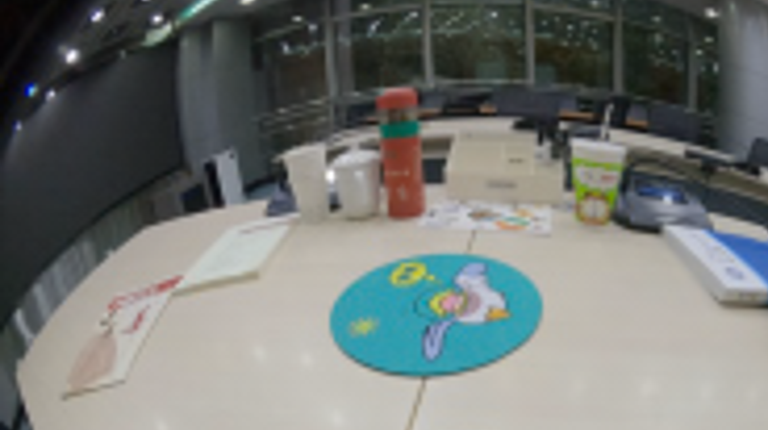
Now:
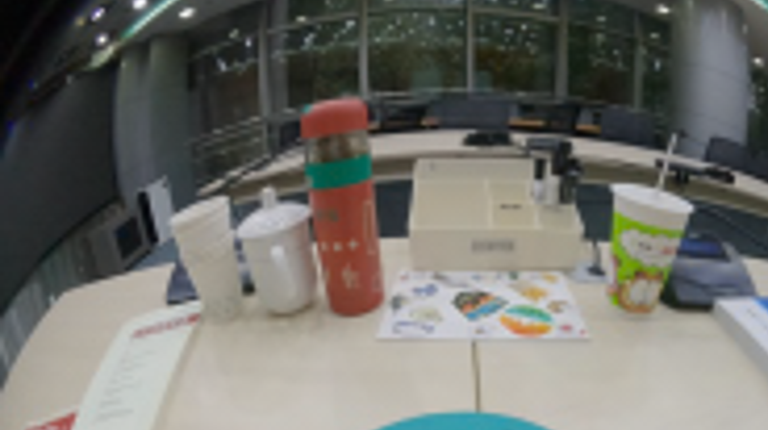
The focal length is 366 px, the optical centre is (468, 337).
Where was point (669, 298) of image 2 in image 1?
[623, 220]
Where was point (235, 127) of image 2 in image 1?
[302, 106]
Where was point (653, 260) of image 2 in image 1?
[596, 185]
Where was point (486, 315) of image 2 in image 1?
[486, 220]
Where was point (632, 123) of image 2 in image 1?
[678, 120]
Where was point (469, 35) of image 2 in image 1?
[529, 30]
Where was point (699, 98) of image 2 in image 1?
[744, 100]
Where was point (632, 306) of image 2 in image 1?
[587, 219]
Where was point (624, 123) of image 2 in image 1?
[670, 119]
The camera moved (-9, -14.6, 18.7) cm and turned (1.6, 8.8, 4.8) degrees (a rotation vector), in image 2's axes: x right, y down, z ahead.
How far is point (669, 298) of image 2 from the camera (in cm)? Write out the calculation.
Same point in image 1: (623, 220)
Lens distortion: too large to triangulate
Estimated depth ≈ 39.9 cm
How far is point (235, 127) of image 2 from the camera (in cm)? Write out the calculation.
Same point in image 1: (302, 106)
Lens distortion: too large to triangulate
Estimated depth ≈ 347.6 cm
